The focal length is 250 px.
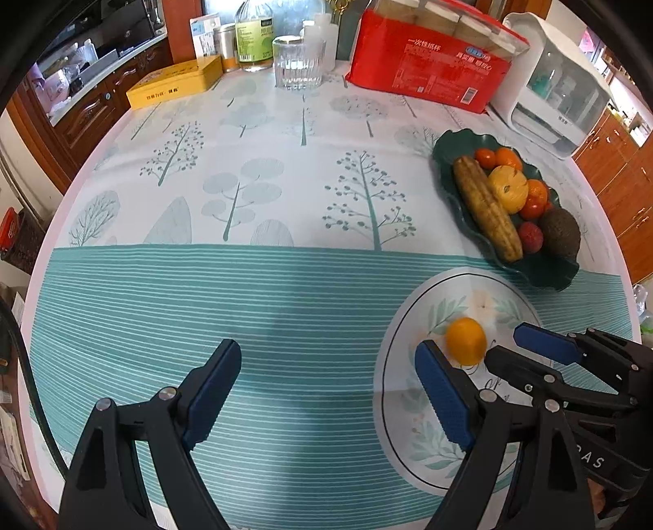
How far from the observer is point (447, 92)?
1.030ft

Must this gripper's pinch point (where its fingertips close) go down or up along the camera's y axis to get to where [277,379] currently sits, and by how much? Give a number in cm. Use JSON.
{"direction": "down", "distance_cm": 3.5}

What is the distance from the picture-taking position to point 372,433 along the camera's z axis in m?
0.146

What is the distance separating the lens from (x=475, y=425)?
0.058 m

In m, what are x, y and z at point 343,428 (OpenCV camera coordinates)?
(0.013, 0.103, 0.146)

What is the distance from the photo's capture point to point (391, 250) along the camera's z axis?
20.3 cm

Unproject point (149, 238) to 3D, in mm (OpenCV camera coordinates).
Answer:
(-164, -35, 192)

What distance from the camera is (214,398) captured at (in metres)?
0.082

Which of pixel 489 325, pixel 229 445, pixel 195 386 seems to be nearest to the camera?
pixel 195 386

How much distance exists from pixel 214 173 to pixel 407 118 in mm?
275

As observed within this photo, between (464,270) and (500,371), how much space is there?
0.108 meters

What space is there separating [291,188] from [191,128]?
0.643 feet

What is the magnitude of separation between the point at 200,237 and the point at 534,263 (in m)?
0.337

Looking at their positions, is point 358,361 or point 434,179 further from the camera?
point 434,179

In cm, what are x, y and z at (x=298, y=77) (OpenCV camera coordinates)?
(-4.3, -31.5, 30.5)

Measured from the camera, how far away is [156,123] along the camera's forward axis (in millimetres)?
273

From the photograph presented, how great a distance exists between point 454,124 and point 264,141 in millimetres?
300

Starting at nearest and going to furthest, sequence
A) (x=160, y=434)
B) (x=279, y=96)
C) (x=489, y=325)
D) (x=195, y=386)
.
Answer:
(x=160, y=434)
(x=195, y=386)
(x=489, y=325)
(x=279, y=96)

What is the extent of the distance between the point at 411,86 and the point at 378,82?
5.6cm

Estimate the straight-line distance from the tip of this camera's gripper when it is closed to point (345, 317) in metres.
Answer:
0.050

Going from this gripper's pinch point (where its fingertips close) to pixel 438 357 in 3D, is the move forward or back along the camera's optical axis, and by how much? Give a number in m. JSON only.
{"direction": "back", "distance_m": 0.038}

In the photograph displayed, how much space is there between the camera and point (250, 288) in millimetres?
181

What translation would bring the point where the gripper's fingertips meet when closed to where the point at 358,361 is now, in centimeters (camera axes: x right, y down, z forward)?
(2.4, 2.4, 3.6)

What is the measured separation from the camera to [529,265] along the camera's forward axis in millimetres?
201

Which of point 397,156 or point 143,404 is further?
point 397,156

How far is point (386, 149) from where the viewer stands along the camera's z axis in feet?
0.849

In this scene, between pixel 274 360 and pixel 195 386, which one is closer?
pixel 195 386
